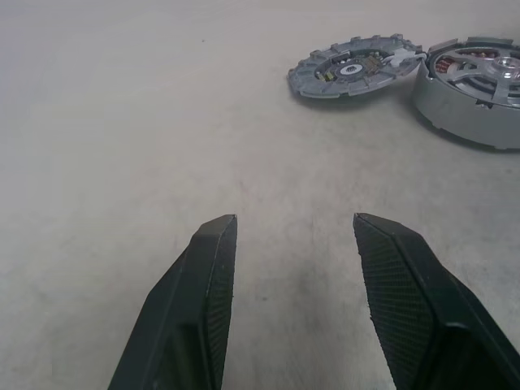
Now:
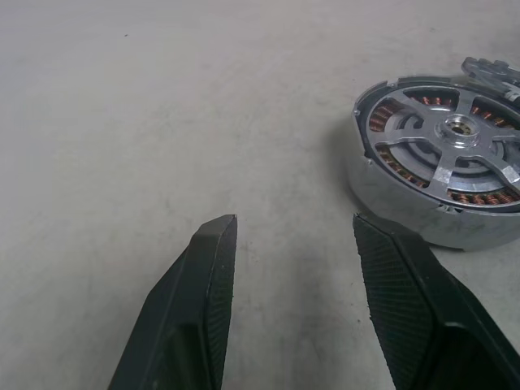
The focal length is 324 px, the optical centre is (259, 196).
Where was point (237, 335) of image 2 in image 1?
[289, 293]
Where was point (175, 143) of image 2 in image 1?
[230, 135]
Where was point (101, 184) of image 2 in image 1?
[166, 166]
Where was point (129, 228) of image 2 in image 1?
[192, 203]
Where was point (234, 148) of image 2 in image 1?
[282, 140]
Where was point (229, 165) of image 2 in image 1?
[279, 154]
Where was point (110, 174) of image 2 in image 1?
[173, 159]
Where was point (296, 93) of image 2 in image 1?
hidden
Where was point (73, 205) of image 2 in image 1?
[143, 183]
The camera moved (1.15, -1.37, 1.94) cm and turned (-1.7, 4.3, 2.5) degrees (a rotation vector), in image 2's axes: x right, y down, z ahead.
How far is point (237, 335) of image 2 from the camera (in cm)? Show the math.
Match in image 1: (289, 293)
Lens distortion: small
With the camera's turn undone = (289, 293) rotated by (1.7, -4.3, -2.5) degrees = (268, 281)
Shift in y = 281 - 335 = -54 px
Pixels from centre = 281 - 196 = 85 px
Depth = (focal length · move down - pixels from centre · move ahead) / shift = (324 · (-1.37) - 85 · 1.94) / (-54) = (-443.88 - 164.9) / (-54) = -608.78 / (-54) = 11.3 cm
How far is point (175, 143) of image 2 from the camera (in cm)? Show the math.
Match in image 1: (230, 135)
Lens distortion: small
With the camera's turn undone = (230, 135) rotated by (1.7, -4.3, -2.5) degrees = (202, 126)
Shift in x = 202 - 175 = 27 px
Pixels from centre = 202 - 259 = -57 px
Depth = (focal length · move right - pixels from centre · move ahead) / shift = (324 · 1.15 - (-57) · 1.94) / 27 = (372.6 - (-110.58)) / 27 = 483.18 / 27 = 17.9 cm
